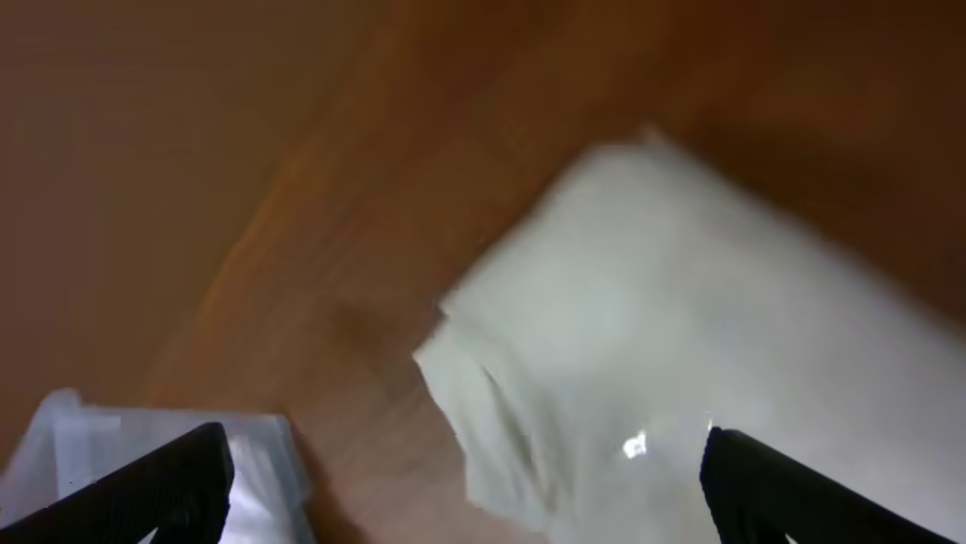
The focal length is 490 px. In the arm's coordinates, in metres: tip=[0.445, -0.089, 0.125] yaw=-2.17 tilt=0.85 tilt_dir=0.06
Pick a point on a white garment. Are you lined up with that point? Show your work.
White garment: at (793, 352)
Where the gripper would land, going straight down: (666, 411)
Error right in the image ≈ 0.048 m
Error up in the image ≈ 0.023 m
Image right, in the arm's axes = (cos(yaw), sin(yaw)) = (cos(-2.17), sin(-2.17)) = (-0.564, -0.826)
Image up, in the arm's axes = (-sin(yaw), cos(yaw)) = (0.826, -0.564)
Move = error right × image right + error up × image up = 0.048 × (-0.564, -0.826) + 0.023 × (0.826, -0.564) = (-0.008, -0.053) m
Goal = tip + move = (0.445, -0.089) + (-0.008, -0.053) = (0.437, -0.142) m
Distance to move = √((-0.008)² + (-0.053)²) = 0.054 m
Lined up (within 0.02 m)? 0.054 ≥ 0.02, so no
